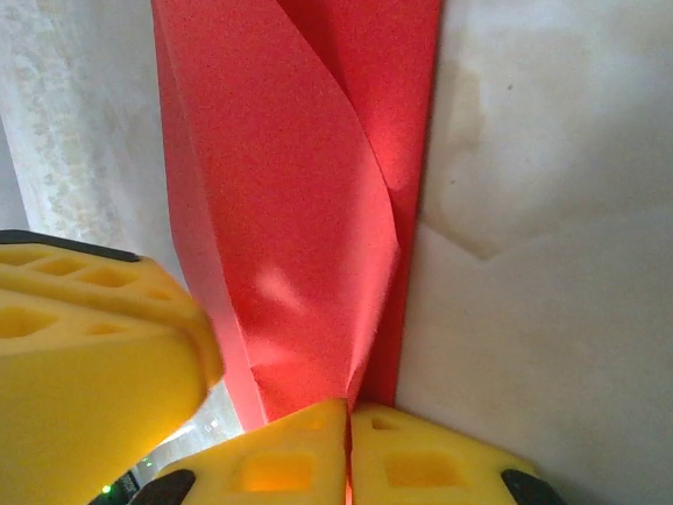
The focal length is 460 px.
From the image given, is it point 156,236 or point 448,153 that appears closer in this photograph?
point 448,153

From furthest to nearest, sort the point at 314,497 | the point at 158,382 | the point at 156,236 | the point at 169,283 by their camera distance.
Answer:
the point at 156,236 → the point at 169,283 → the point at 158,382 → the point at 314,497

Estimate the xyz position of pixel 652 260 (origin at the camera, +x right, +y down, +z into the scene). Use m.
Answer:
(0.034, 0.001, 0.047)

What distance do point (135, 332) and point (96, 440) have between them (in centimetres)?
1.8

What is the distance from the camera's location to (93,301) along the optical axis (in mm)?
92

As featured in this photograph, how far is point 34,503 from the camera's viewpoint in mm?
71

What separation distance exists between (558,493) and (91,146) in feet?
0.74

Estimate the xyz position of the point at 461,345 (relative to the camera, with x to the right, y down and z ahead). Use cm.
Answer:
(1.9, 1.4, 7.1)

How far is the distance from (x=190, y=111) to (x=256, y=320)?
5.3 centimetres

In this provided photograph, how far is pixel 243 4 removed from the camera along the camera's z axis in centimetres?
8.6

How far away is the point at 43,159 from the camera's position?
0.32 m

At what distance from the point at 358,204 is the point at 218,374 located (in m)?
0.04

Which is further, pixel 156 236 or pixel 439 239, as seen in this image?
pixel 156 236

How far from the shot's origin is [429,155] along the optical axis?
66 mm

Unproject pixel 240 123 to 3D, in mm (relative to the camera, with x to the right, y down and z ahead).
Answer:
(-20, -27, 97)

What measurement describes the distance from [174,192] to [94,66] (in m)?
0.08

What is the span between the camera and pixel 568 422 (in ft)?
0.20

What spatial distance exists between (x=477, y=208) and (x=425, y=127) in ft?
0.05

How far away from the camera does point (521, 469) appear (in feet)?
0.21

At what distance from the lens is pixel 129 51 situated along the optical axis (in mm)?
147

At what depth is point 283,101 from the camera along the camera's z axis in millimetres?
85

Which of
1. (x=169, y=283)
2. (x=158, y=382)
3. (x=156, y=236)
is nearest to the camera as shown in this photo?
(x=158, y=382)

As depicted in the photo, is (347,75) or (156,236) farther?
(156,236)
